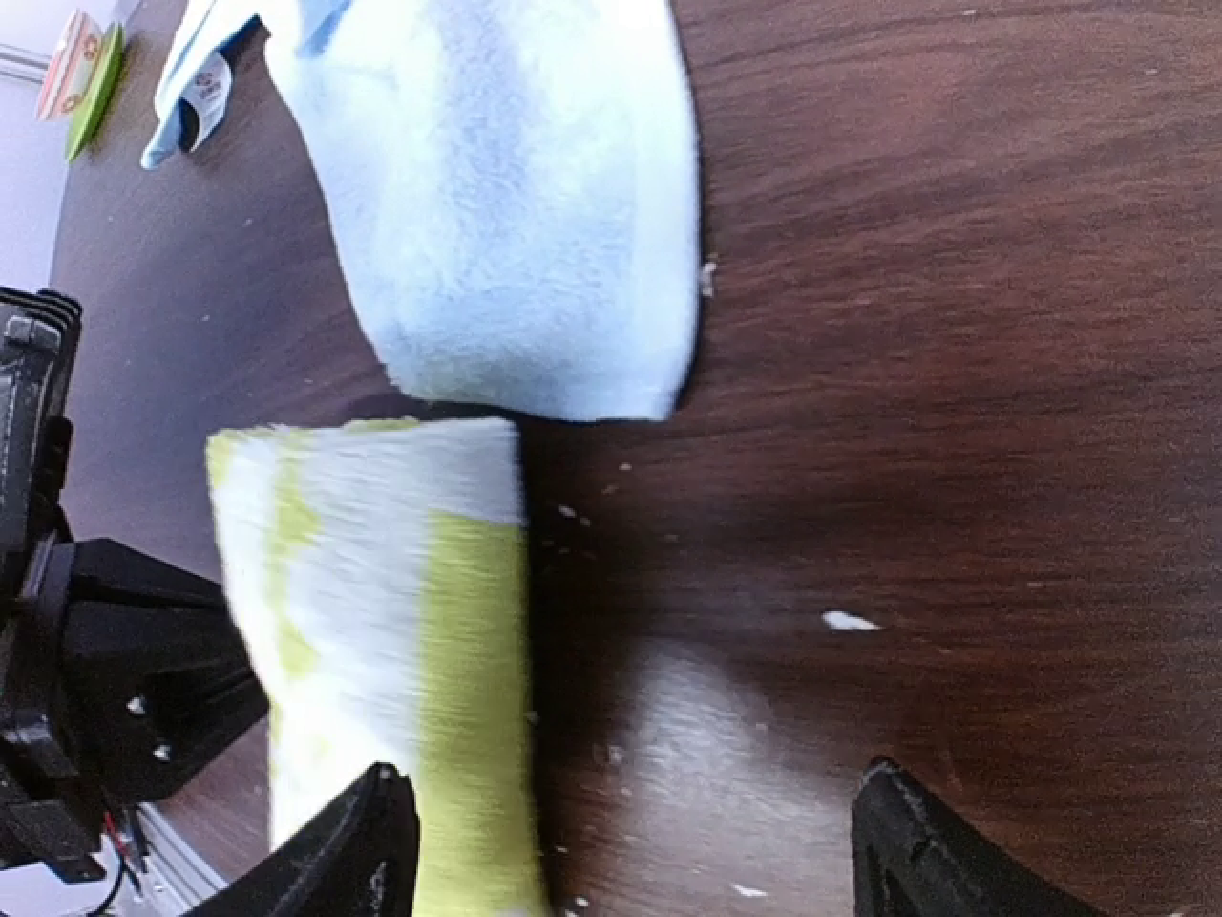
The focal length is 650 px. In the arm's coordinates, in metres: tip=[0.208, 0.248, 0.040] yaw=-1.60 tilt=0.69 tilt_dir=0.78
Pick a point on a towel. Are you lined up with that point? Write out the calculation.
Towel: at (371, 539)
Where the gripper would land if lowered straight down: (712, 735)
Offset right in the picture ≈ -0.051 m
Offset up in the picture ≈ 0.041 m
Picture right, in the arm's axes = (cos(yaw), sin(yaw)) = (cos(-1.60), sin(-1.60)) = (-0.029, -1.000)
Picture up, in the arm's axes = (-sin(yaw), cos(yaw)) = (1.000, -0.029)
Move = offset right * picture right + offset up * picture up = -0.051 * (-0.029, -1.000) + 0.041 * (1.000, -0.029) = (0.042, 0.050) m
New position = tip + move = (0.208, 0.248) + (0.042, 0.050) = (0.250, 0.298) m
Distance to move = sqrt(0.042^2 + 0.050^2) = 0.065 m
Lined up (within 0.02 m)? 0.065 >= 0.02, so no
